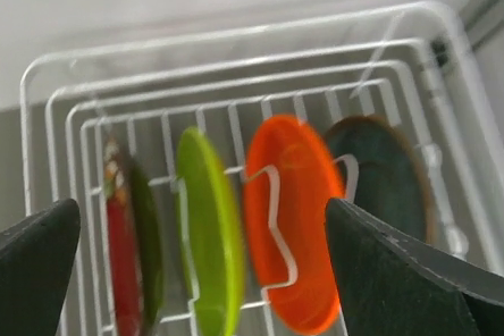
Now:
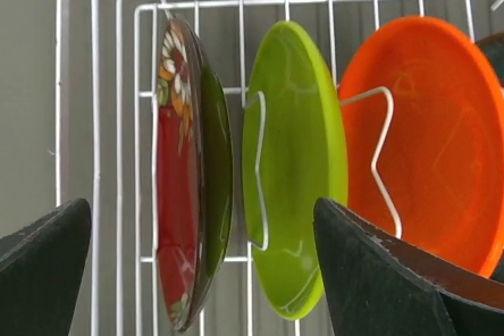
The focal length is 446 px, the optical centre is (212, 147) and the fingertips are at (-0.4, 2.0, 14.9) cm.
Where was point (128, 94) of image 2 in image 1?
[81, 193]
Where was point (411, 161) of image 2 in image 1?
[300, 217]
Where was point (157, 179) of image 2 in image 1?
[110, 257]
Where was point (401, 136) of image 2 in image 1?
[291, 199]
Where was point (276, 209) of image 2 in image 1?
[205, 267]
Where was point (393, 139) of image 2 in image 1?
[285, 201]
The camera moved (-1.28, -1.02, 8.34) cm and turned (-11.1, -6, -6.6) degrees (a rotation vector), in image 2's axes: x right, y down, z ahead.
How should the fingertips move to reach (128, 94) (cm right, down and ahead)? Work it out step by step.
Same point in image 1: (81, 193)
Lens distortion: small
Corrected for the turn = (81, 193) rotated by (11.1, 6, 6.6) degrees = (131, 94)
Shift in x = 131 − 128 = 3 px, too small to triangulate
Depth ≈ 32.3 cm
Right of the camera = (x − centre x) × depth / focal length = (128 − 212) × 32.3 / 446 = -6.1 cm
Down from the camera = (y − centre y) × depth / focal length = (94 − 147) × 32.3 / 446 = -3.8 cm
Offset = (right, down, depth) − fingertips = (-6.1, -3.8, 32.3) − (-0.4, 2.0, 14.9) = (-5.7, -5.8, 17.4) cm
Would the fingertips close on that exact spot? no
